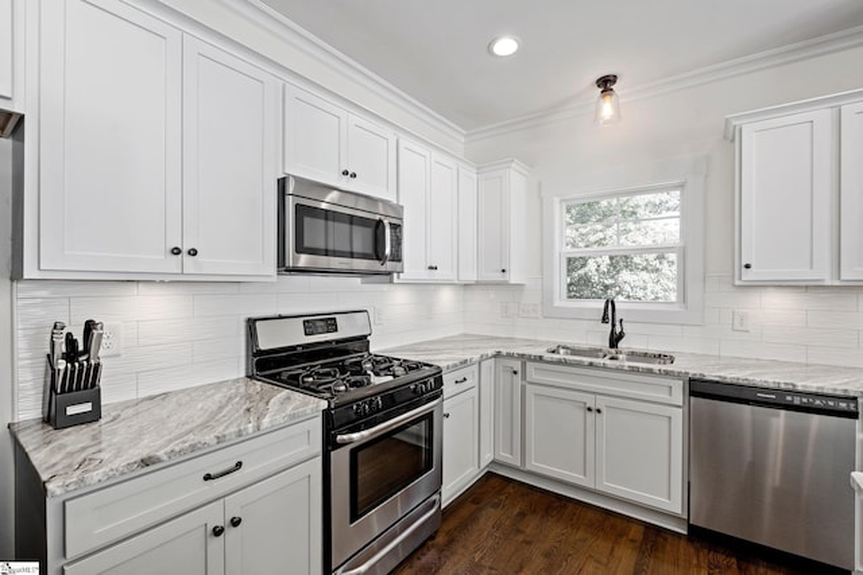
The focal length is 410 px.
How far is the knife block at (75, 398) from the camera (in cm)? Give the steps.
Endpoints: (48, 355), (99, 419)
Physical span ≈ 27.2 cm
Span in the image = √((99 − 48)² + (419 − 355)²) = 82 px
Distance = focal length × physical span / span in the image = 410 × 27.2 / 82 = 136.0 cm
